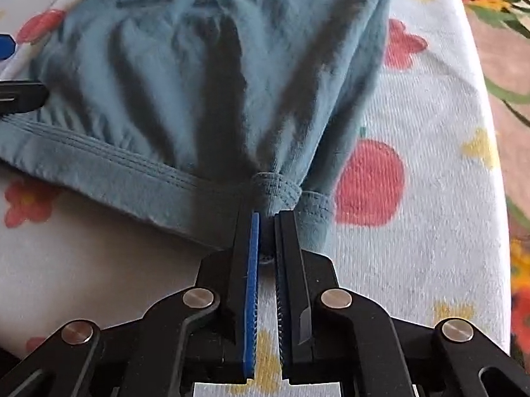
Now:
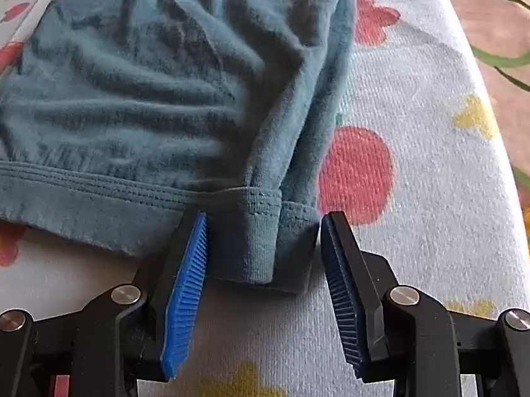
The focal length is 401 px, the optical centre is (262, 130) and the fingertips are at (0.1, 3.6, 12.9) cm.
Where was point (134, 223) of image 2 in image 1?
[164, 197]
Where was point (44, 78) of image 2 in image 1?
[86, 50]
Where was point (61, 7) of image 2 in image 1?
out of view
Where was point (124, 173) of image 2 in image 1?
[162, 154]
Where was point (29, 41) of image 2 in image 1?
[71, 11]
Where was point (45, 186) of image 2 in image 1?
[86, 154]
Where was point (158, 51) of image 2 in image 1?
[195, 42]
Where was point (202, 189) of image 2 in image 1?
[233, 175]
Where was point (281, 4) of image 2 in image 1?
[318, 16]
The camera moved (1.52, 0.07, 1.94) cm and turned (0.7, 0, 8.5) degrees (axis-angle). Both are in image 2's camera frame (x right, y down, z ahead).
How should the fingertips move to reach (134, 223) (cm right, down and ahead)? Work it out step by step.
Same point in image 1: (164, 197)
Lens distortion: too large to triangulate
Estimated depth ≈ 13.7 cm
Right of the camera ≈ -4.6 cm
Down from the camera ≈ 3.4 cm
Offset = (right, down, depth) - fingertips = (-4.6, 3.4, 13.7) - (0.1, 3.6, 12.9) = (-4.7, -0.2, 0.8) cm
If I closed now, would that point be between the fingertips? maybe
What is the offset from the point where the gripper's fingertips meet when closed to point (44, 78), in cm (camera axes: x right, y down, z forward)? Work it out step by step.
Same point in image 1: (86, 50)
Lens distortion: too large to triangulate
Estimated depth ≈ 20.2 cm
Right of the camera ≈ -12.4 cm
Down from the camera ≈ -2.9 cm
Offset = (right, down, depth) - fingertips = (-12.4, -2.9, 20.2) - (0.1, 3.6, 12.9) = (-12.5, -6.5, 7.3) cm
If I closed now, would that point be between the fingertips? no
